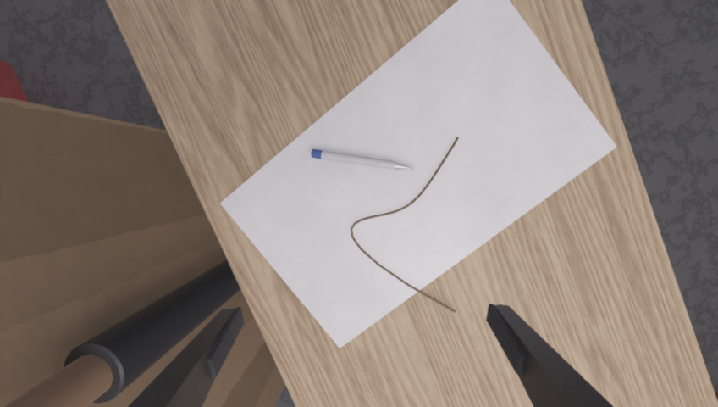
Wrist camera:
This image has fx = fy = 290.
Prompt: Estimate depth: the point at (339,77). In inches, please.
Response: 14.2 inches

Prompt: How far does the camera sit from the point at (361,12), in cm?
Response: 35.1 centimeters

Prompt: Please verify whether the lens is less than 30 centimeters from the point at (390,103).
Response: no

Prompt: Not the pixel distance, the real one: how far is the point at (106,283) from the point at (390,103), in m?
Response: 0.582 meters

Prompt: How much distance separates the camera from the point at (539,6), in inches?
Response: 13.3 inches

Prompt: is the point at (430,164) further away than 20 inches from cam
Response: no

